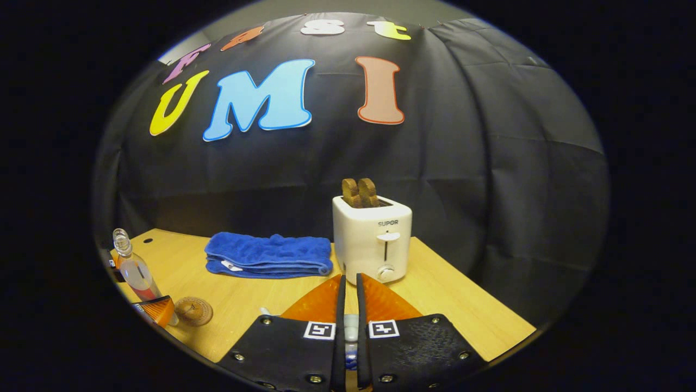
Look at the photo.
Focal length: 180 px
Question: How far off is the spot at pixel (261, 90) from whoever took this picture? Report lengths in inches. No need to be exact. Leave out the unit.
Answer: 15

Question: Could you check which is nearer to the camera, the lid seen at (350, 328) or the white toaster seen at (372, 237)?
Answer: lid

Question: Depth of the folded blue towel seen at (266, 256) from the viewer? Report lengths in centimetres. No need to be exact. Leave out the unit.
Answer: 35

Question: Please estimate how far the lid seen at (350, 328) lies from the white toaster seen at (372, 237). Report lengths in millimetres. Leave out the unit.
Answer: 212

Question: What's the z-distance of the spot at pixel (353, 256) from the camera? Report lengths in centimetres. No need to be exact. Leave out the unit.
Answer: 29

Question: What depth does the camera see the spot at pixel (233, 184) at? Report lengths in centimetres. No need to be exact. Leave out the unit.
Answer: 42

